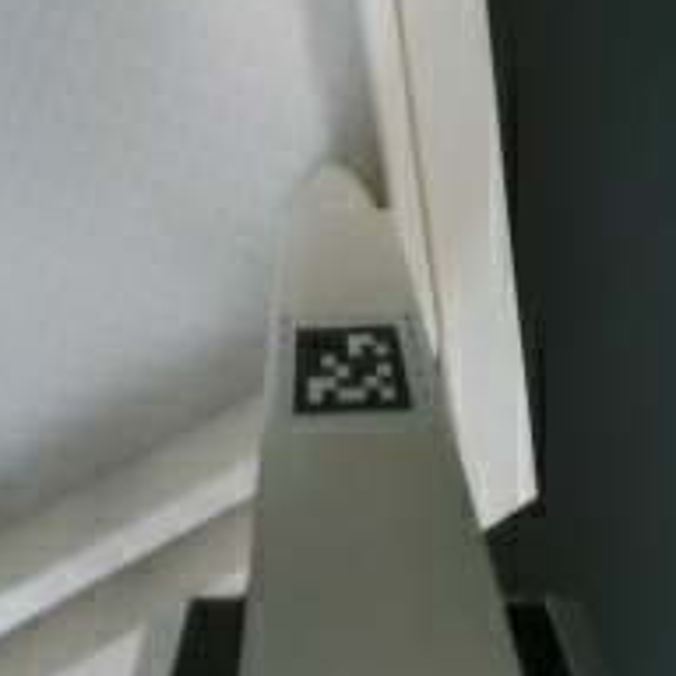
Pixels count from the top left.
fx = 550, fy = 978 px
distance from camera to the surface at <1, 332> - 0.176 m.
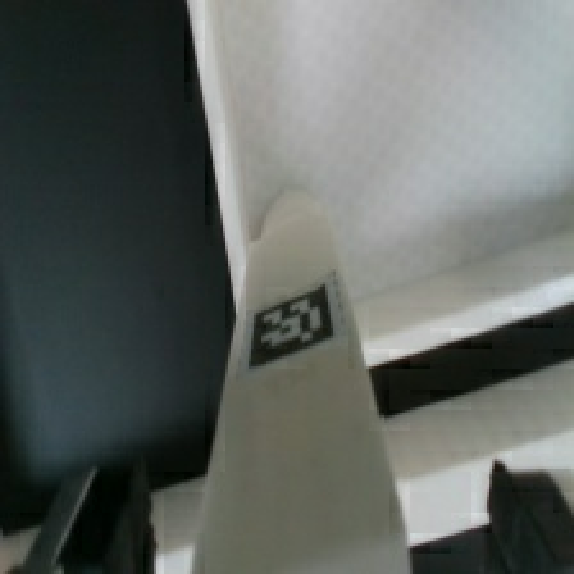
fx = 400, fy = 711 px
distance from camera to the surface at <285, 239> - 0.152 m.
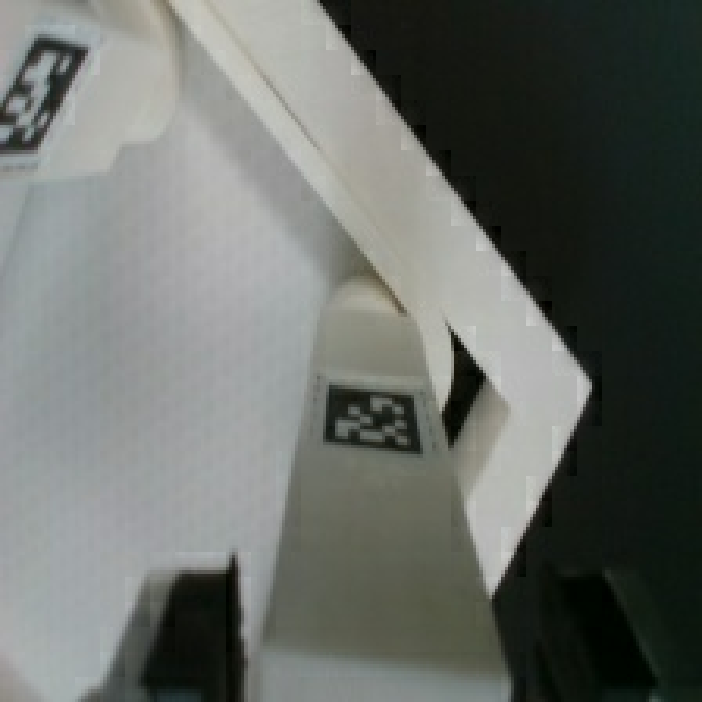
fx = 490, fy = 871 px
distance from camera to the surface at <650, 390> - 0.198 m.
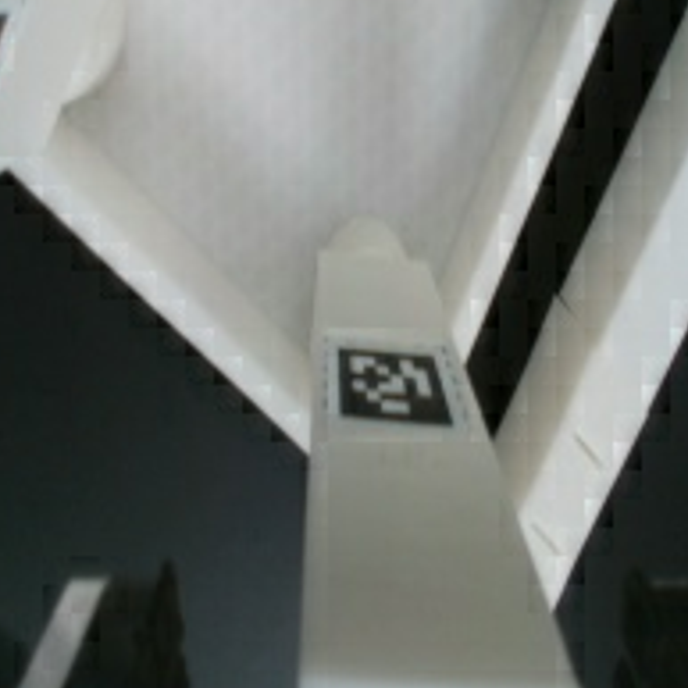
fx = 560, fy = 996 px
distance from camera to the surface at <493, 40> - 0.174 m.
